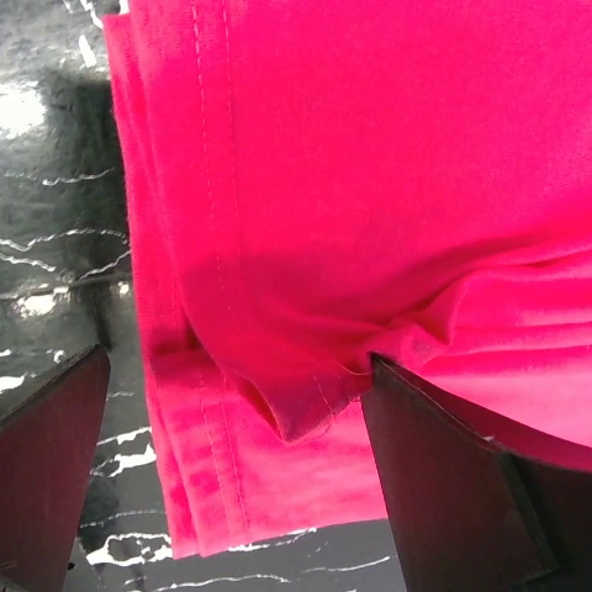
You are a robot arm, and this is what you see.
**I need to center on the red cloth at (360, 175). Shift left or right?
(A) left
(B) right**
B

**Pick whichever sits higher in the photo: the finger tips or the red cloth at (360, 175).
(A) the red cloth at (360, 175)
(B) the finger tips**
A

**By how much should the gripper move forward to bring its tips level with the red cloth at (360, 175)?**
2.6 centimeters

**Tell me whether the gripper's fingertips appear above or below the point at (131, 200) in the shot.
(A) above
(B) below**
B

